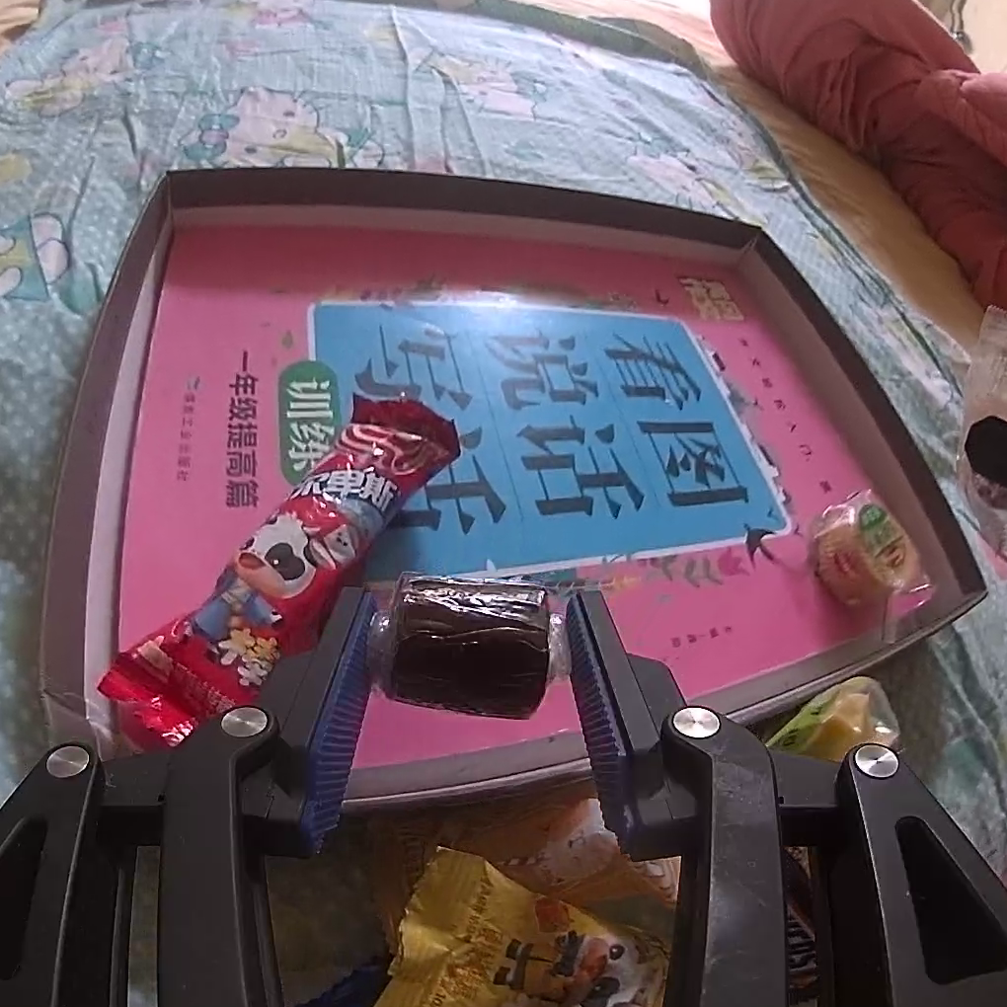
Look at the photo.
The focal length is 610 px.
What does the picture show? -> A gripper holds a dark, clear-wrapped item over a shallow tray with other packaged snacks in and around it, on patterned fabric.
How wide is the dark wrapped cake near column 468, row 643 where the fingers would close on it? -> 3.1 centimetres.
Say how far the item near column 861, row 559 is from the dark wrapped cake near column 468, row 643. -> 15.4 centimetres.
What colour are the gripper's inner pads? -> Blue
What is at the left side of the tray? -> A snack packet with a cartoon cow
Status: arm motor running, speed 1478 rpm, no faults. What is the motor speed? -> The motor speed is 1478 rpm.
